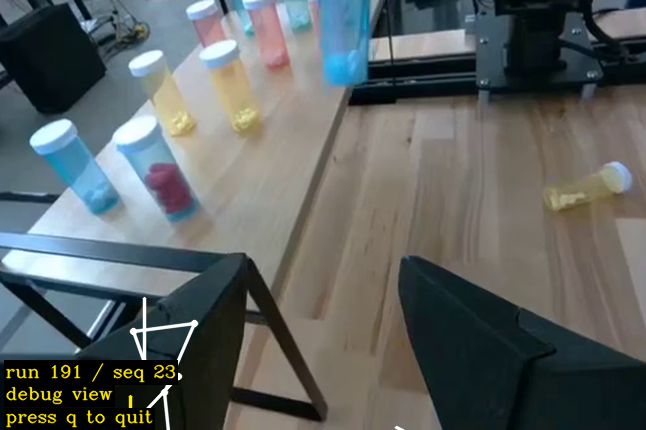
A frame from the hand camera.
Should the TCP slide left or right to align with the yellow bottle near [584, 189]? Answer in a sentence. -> In this image, the yellow bottle near [584, 189] sits on the gripper's right.
